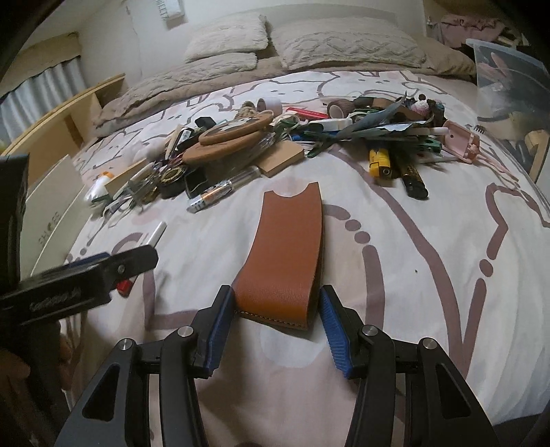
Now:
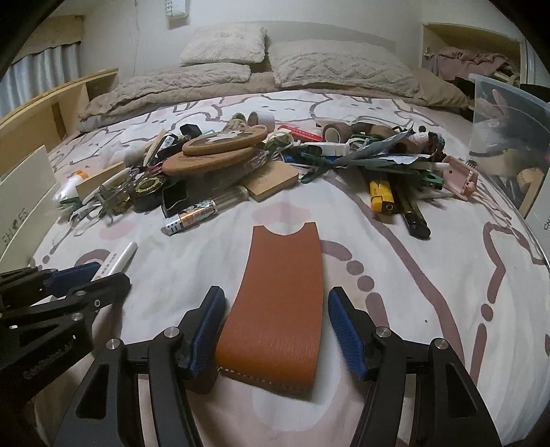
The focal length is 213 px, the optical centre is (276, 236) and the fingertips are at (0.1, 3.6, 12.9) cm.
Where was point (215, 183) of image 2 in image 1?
[230, 165]
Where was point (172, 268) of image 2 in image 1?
[197, 238]
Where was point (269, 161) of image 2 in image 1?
[277, 141]
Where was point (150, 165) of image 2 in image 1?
[171, 158]
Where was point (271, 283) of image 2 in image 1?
[276, 240]
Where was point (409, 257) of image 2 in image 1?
[407, 216]
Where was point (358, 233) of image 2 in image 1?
[357, 197]
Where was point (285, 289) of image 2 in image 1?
[287, 243]
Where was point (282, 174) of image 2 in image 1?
[289, 152]
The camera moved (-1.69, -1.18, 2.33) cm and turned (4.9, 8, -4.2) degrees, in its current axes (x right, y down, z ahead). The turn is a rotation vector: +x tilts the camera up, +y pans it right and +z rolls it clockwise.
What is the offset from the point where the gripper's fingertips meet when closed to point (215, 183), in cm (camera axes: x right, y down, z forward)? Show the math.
In image 1: (230, 165)
Lens distortion: small
Corrected for the turn = (230, 165) rotated by (-4.9, -8, 4.2) degrees = (204, 178)
Parallax in x = 204 - 215 = -11 px
Pixels from centre = 204 - 276 = -72 px
Depth = (focal length × move right - pixels from centre × move ahead) / parallax = (213 × (-1.69) - (-72) × 2.33) / (-11) = (-359.97 - (-167.76)) / (-11) = -192.21 / (-11) = 17.5 cm
Right of the camera ≈ -5.3 cm
Down from the camera ≈ -4.6 cm
From the fingertips = (right, down, depth) - fingertips = (-5.3, -4.6, 17.5) - (0.1, 3.6, 12.9) = (-5.4, -8.2, 4.6) cm
Is that point where the fingertips would close? no
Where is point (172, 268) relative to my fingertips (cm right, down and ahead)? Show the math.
In image 1: (197, 238)
Lens distortion: too large to triangulate
Depth by eye ≈ 13.3 cm
Right of the camera ≈ -7.2 cm
Down from the camera ≈ 2.2 cm
From the fingertips = (right, down, depth) - fingertips = (-7.2, 2.2, 13.3) - (0.1, 3.6, 12.9) = (-7.3, -1.4, 0.4) cm
Is that point where the fingertips would close? no
